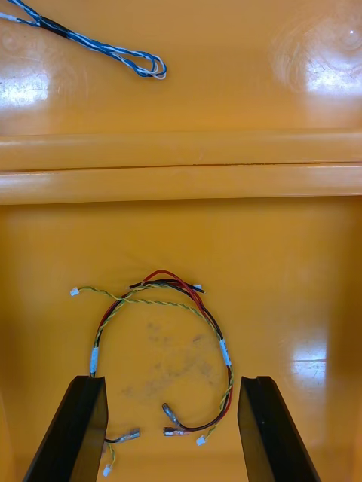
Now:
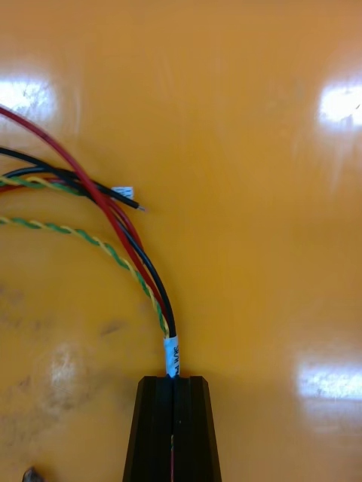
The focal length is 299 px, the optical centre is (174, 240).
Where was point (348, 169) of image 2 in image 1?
[289, 270]
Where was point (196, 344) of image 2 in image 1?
[232, 342]
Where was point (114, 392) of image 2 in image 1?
[197, 366]
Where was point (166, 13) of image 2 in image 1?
[216, 223]
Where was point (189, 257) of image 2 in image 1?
[228, 308]
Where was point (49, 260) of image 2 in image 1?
[170, 313]
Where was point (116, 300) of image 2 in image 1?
[198, 327]
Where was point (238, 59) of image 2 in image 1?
[244, 236]
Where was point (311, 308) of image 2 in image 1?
[279, 323]
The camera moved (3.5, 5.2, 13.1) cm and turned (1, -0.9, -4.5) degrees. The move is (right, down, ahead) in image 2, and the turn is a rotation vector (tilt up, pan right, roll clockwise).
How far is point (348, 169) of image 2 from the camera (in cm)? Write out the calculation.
Match in image 1: (289, 270)
Lens distortion: small
Without the rotation = (289, 270) rotated by (-1, 0.9, 4.5) degrees = (292, 285)
Parallax in y = 285 - 169 = 116 px
Pixels from centre = 285 - 240 = 45 px
Depth = (focal length · move down - pixels from centre · move ahead) / parallax = (299 · 5.2 - 45 · 13.1) / 116 = (1554.8 - 589.5) / 116 = 965.3 / 116 = 8.3 cm
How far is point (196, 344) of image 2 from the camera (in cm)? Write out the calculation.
Match in image 1: (232, 342)
Lens distortion: small
Without the rotation = (232, 342) rotated by (-1, 0.9, 4.5) degrees = (229, 353)
Parallax in x = 229 - 196 = 33 px
Pixels from centre = 229 - 174 = 55 px
Depth = (focal length · move right - pixels from centre · move ahead) / parallax = (299 · 3.5 - 55 · 13.1) / 33 = (1046.5 - 720.5) / 33 = 326 / 33 = 9.9 cm
